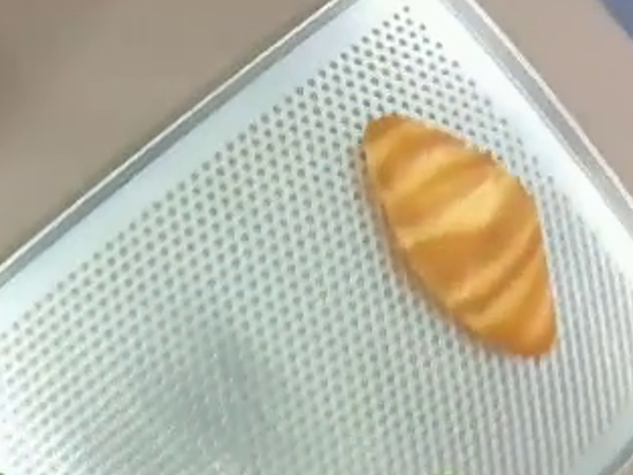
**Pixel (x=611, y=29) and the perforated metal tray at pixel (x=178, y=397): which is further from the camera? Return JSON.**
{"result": "pixel (x=611, y=29)"}

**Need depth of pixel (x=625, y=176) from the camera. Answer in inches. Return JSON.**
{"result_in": 16.4}

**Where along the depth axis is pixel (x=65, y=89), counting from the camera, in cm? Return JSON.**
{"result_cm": 37.4}

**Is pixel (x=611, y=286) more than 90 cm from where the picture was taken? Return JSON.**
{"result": false}

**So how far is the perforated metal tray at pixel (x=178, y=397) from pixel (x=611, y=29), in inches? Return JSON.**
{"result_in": 13.5}

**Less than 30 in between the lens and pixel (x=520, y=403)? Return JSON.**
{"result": true}

